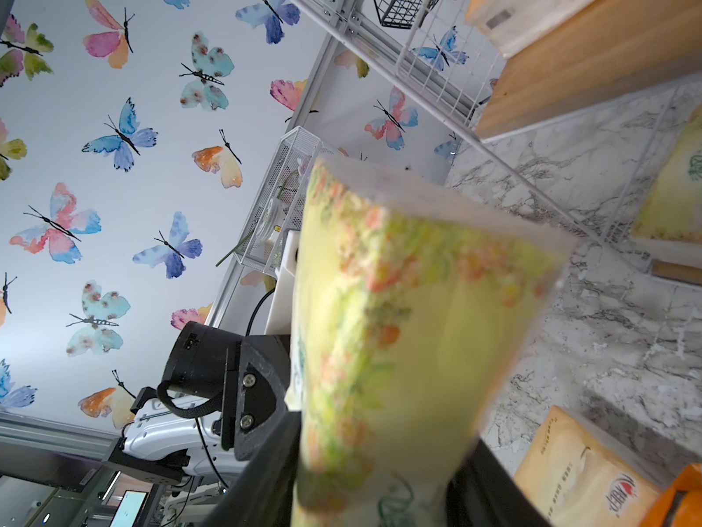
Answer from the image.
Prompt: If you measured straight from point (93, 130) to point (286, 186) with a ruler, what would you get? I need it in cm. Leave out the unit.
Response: 40.2

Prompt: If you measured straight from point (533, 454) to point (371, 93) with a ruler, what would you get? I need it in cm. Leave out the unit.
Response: 75.1

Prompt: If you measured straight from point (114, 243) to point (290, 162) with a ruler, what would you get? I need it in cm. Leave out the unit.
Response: 41.5

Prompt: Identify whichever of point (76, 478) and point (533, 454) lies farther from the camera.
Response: point (76, 478)

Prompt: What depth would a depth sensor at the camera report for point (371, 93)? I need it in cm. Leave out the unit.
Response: 74.4

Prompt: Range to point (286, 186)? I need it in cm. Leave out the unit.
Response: 66.9

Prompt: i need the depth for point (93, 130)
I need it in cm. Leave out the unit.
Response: 63.3

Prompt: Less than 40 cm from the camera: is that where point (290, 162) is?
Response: no

